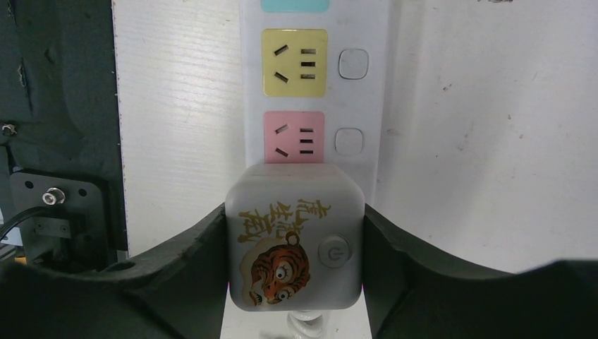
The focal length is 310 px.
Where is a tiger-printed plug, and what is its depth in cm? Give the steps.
Pixel: (295, 203)
Opposite edges: (228, 238), (361, 235)
Span in pixels = √((361 - 228)² + (238 - 235)²) = 133 px
Actual span ≈ 5.2 cm
Depth = focal length × actual span / span in pixels = 310 × 5.2 / 133 = 12.1 cm
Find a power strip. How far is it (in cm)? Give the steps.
Pixel: (314, 42)
Opposite edges: (244, 101), (383, 101)
Span in pixels = 383 - 244 = 139 px
Actual span ≈ 7.7 cm
Depth = focal length × actual span / span in pixels = 310 × 7.7 / 139 = 17.2 cm
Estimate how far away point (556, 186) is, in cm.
21.2
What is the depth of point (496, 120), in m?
0.198
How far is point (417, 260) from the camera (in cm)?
7.8
